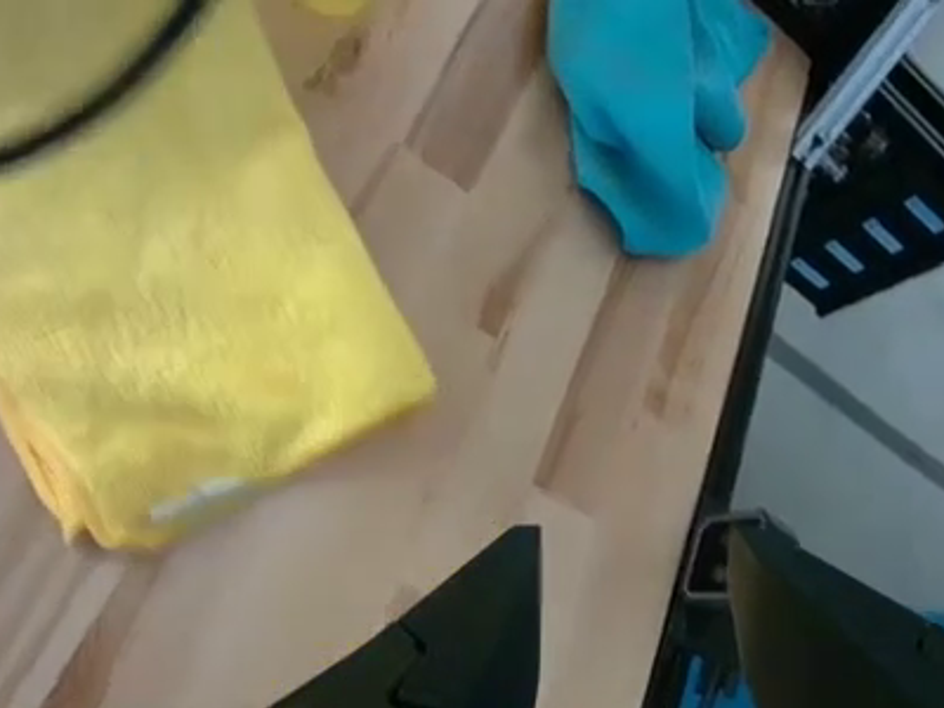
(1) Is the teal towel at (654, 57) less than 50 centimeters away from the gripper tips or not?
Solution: yes
